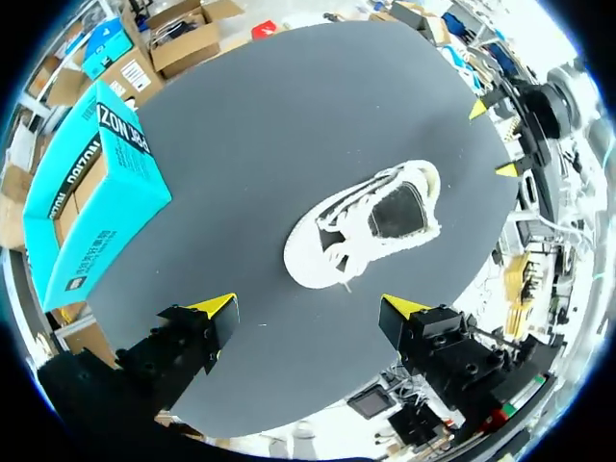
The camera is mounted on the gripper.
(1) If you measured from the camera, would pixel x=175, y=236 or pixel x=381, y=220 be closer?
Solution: Pixel x=381, y=220
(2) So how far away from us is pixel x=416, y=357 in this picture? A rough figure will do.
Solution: 6 cm
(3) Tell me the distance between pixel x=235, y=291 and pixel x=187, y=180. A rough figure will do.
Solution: 18 cm
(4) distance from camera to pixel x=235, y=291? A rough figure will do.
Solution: 26 cm
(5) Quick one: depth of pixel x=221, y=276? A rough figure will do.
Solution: 26 cm
